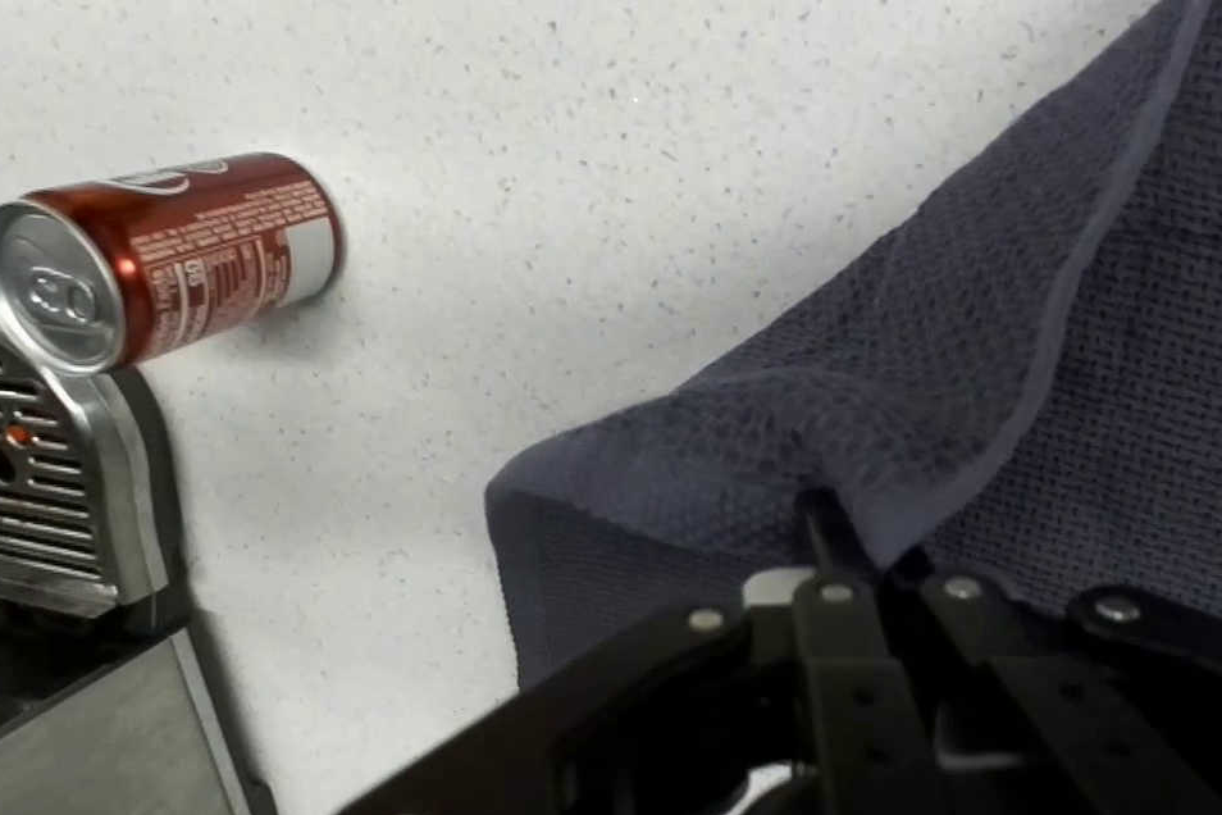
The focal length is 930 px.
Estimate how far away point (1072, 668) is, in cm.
10.1
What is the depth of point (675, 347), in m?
0.332
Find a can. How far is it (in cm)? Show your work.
Location: (136, 260)
Endpoints: (146, 172), (177, 348)
Size in pixels = √((177 − 146)² + (348 − 172)²) = 179 px
True size ≈ 5.6 cm
Depth = focal length × true size ÷ size in pixels = 930 × 5.6 ÷ 179 = 29.1 cm
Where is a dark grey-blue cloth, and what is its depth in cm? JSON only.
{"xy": [1132, 379], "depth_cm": 28.0}
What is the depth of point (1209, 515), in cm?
28.7
